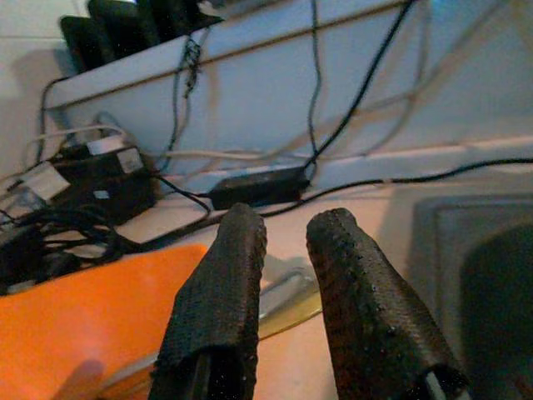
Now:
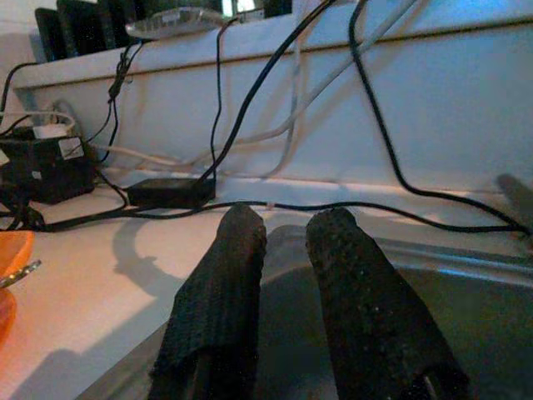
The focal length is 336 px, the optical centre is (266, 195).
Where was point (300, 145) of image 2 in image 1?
[417, 108]
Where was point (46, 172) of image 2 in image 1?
[112, 190]
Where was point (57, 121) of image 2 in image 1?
[102, 135]
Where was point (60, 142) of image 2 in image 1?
[118, 155]
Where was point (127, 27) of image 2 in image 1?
[200, 5]
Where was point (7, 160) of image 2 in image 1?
[68, 183]
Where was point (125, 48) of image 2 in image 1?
[185, 37]
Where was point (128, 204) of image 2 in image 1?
[212, 210]
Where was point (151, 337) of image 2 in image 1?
hidden
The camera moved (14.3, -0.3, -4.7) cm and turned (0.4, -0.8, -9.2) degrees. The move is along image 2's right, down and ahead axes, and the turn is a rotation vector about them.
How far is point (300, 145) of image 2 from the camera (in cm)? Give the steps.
In image 1: (417, 108)
Lens distortion: small
With the camera's turn undone = (417, 108) rotated by (-0.4, 0.8, 9.2) degrees = (434, 136)
Shift in x = 434 - 300 = 134 px
Pixels from centre = 434 - 266 = 168 px
Depth = (focal length · move right - pixels from centre · move ahead) / shift = (336 · 14.3 - 168 · (-4.7)) / 134 = (4804.8 - (-789.6)) / 134 = 5594.4 / 134 = 41.7 cm
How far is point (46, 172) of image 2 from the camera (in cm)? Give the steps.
In image 1: (112, 190)
Lens distortion: small
With the camera's turn undone = (112, 190) rotated by (-0.4, 0.8, 9.2) degrees = (120, 168)
Shift in x = 120 - 46 = 74 px
Pixels from centre = 120 - 266 = -146 px
Depth = (focal length · move right - pixels from centre · move ahead) / shift = (336 · 14.3 - (-146) · (-4.7)) / 74 = (4804.8 - 686.2) / 74 = 4118.6 / 74 = 55.7 cm
